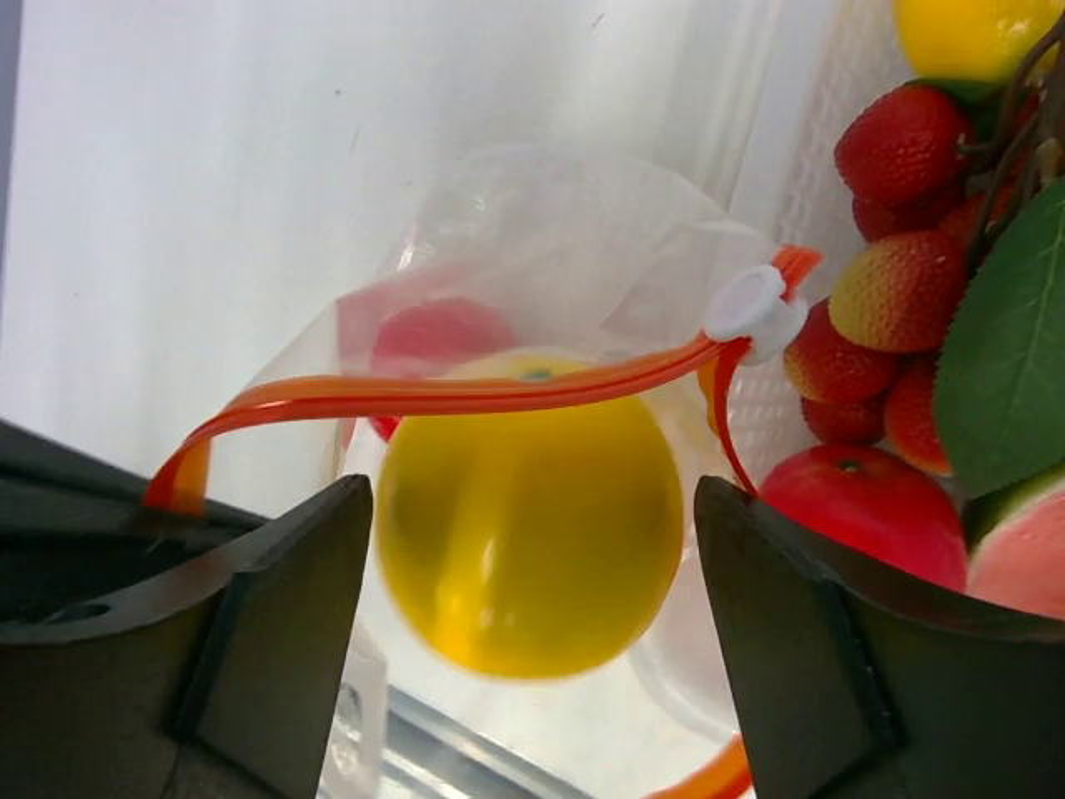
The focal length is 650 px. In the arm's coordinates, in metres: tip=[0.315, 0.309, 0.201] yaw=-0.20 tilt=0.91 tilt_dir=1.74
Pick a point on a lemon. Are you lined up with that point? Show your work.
Lemon: at (530, 528)
Going straight down, the gripper lands at: (531, 491)
Gap right in the image ≈ 0.008 m
Gap up in the image ≈ -0.004 m
Image right, in the arm's axes = (cos(yaw), sin(yaw)) = (cos(-0.20), sin(-0.20)) = (0.980, -0.199)
Image up, in the arm's axes = (-sin(yaw), cos(yaw)) = (0.199, 0.980)
Move = gap right × image right + gap up × image up = 0.008 × (0.980, -0.199) + (-0.004) × (0.199, 0.980) = (0.007, -0.006) m
New position = tip + move = (0.315, 0.309) + (0.007, -0.006) = (0.322, 0.303) m
Length of the move = √(0.007² + (-0.006)²) = 0.009 m
Lined up (within 0.02 m)? 0.009 < 0.02, so yes
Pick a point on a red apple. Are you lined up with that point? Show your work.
Red apple: at (862, 498)
Going straight down, the gripper lands at: (531, 491)
Gap right in the image ≈ 0.072 m
Gap up in the image ≈ -0.016 m
Image right, in the arm's axes = (cos(yaw), sin(yaw)) = (cos(-0.20), sin(-0.20)) = (0.980, -0.199)
Image up, in the arm's axes = (-sin(yaw), cos(yaw)) = (0.199, 0.980)
Move = gap right × image right + gap up × image up = 0.072 × (0.980, -0.199) + (-0.016) × (0.199, 0.980) = (0.067, -0.030) m
New position = tip + move = (0.315, 0.309) + (0.067, -0.030) = (0.382, 0.279) m
Length of the move = √(0.067² + (-0.030)²) = 0.073 m
Lined up (within 0.02 m)? 0.073 ≥ 0.02, so no
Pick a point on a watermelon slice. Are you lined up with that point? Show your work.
Watermelon slice: at (1015, 525)
Going straight down, the gripper lands at: (531, 491)
Gap right in the image ≈ 0.119 m
Gap up in the image ≈ -0.025 m
Image right, in the arm's axes = (cos(yaw), sin(yaw)) = (cos(-0.20), sin(-0.20)) = (0.980, -0.199)
Image up, in the arm's axes = (-sin(yaw), cos(yaw)) = (0.199, 0.980)
Move = gap right × image right + gap up × image up = 0.119 × (0.980, -0.199) + (-0.025) × (0.199, 0.980) = (0.112, -0.048) m
New position = tip + move = (0.315, 0.309) + (0.112, -0.048) = (0.427, 0.261) m
Length of the move = √(0.112² + (-0.048)²) = 0.122 m
Lined up (within 0.02 m)? 0.122 ≥ 0.02, so no
